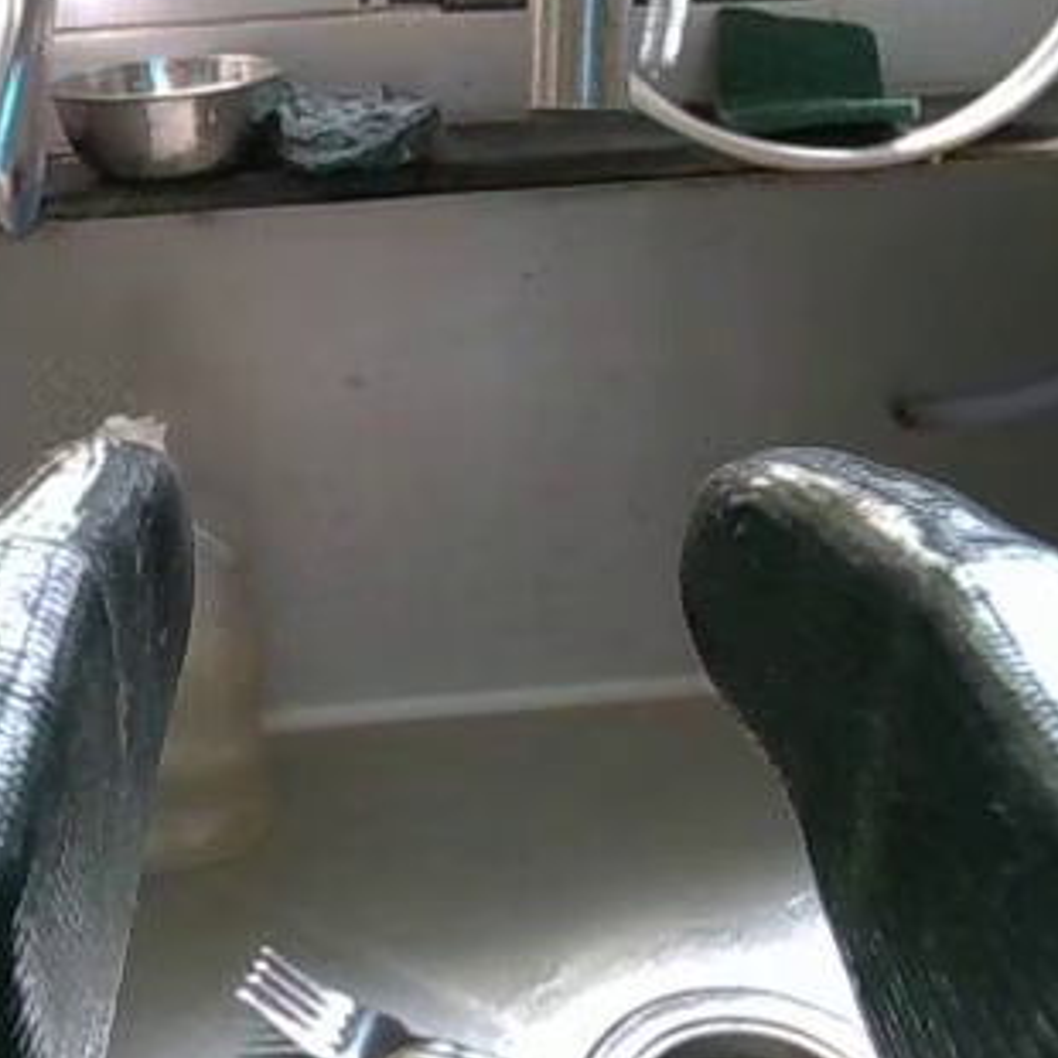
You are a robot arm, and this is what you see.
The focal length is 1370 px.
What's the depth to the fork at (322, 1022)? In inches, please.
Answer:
Roughly 17.1 in
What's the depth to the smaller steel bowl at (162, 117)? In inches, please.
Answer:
Roughly 18.5 in
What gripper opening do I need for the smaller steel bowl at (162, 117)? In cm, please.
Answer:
Roughly 7.2 cm
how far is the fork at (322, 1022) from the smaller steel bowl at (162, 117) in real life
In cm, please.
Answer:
Roughly 30.5 cm
